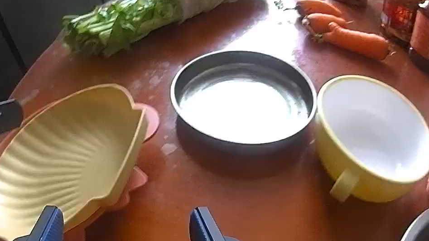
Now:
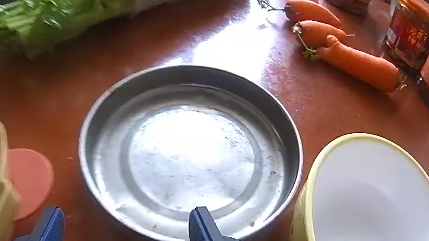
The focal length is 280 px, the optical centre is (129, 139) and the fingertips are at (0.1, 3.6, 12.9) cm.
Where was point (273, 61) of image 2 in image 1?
[291, 46]
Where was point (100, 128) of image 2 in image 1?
[179, 95]
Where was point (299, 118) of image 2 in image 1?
[313, 80]
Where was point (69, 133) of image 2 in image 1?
[156, 100]
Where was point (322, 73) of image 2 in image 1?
[328, 51]
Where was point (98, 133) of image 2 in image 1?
[179, 97]
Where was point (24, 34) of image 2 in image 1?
[105, 36]
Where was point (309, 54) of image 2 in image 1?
[317, 38]
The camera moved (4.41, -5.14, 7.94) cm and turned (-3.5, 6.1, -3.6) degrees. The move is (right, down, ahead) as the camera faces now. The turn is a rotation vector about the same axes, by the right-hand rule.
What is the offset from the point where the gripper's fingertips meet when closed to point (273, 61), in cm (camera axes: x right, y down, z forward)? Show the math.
Same point in image 1: (291, 46)
Lens distortion: too large to triangulate
Estimated depth ~ 24.4 cm
Right of the camera ~ 14.3 cm
Down from the camera ~ -7.7 cm
From the fingertips = (right, down, depth) - fingertips = (14.3, -7.7, 24.4) - (0.1, 3.6, 12.9) = (14.2, -11.3, 11.5) cm
Between the fingers? no
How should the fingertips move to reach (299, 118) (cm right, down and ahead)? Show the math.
Same point in image 1: (313, 80)
Lens distortion: too large to triangulate
Estimated depth ~ 19.4 cm
Right of the camera ~ 13.6 cm
Down from the camera ~ -1.7 cm
From the fingertips = (right, down, depth) - fingertips = (13.6, -1.7, 19.4) - (0.1, 3.6, 12.9) = (13.5, -5.3, 6.5) cm
Between the fingers? no
